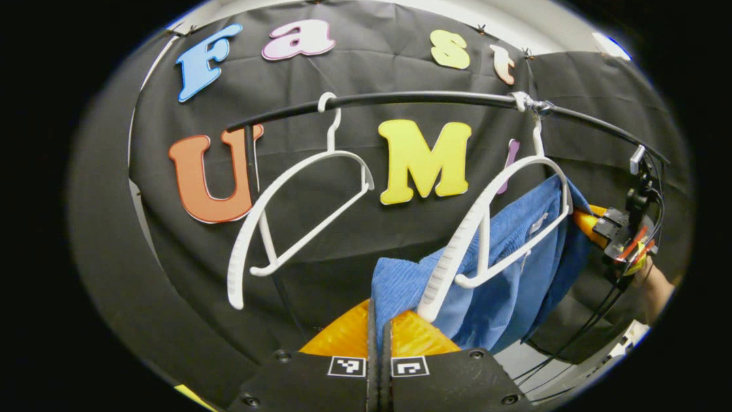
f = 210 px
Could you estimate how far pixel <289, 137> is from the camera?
49.5 centimeters.
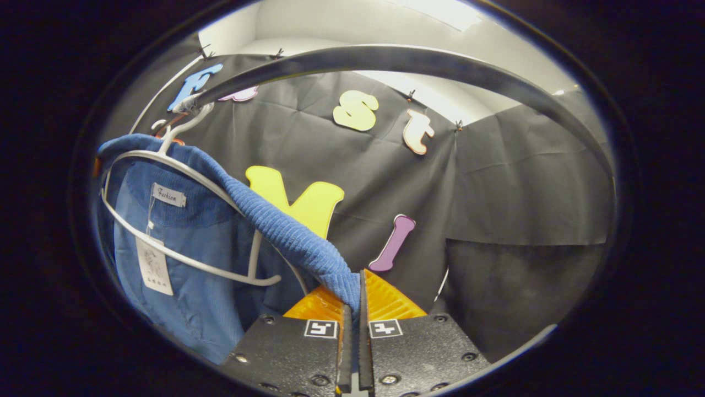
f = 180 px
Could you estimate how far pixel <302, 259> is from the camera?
11.9 centimeters.
